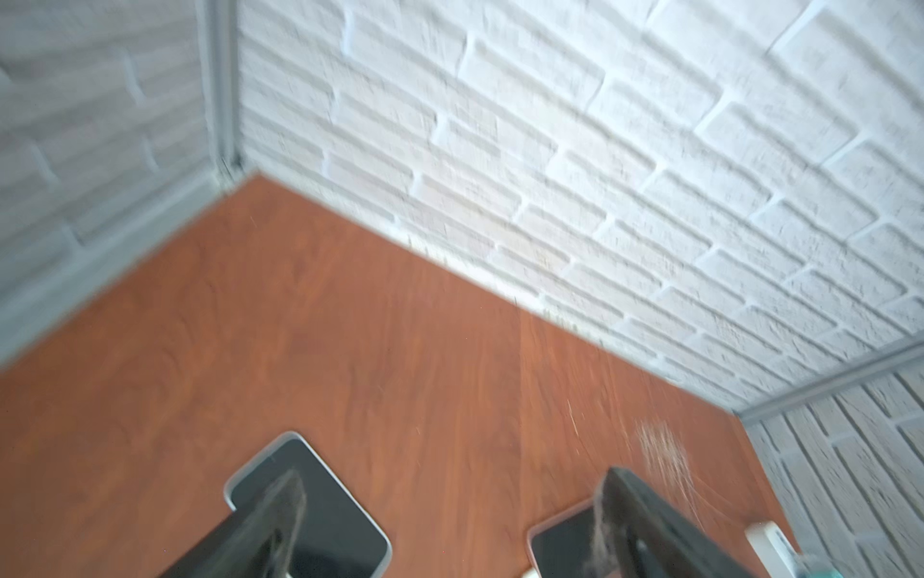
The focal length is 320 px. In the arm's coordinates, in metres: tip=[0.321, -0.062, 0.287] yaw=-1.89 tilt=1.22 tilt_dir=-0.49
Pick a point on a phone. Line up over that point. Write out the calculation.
Phone: at (341, 543)
Going straight down, the gripper lands at: (322, 555)
Error right in the image ~ 0.015 m
Error up in the image ~ 0.009 m
Image right, in the arm's axes = (cos(yaw), sin(yaw)) = (cos(-1.89), sin(-1.89)) = (-0.314, -0.949)
Image up, in the arm's axes = (-sin(yaw), cos(yaw)) = (0.949, -0.314)
Move = error right * image right + error up * image up = 0.015 * (-0.314, -0.949) + 0.009 * (0.949, -0.314) = (0.004, -0.017) m
New position = tip + move = (0.321, -0.062) + (0.004, -0.017) = (0.325, -0.079) m
Length of the move = sqrt(0.004**2 + (-0.017)**2) = 0.017 m
Lined up to begin with (within 0.02 m)? 0.017 < 0.02, so yes
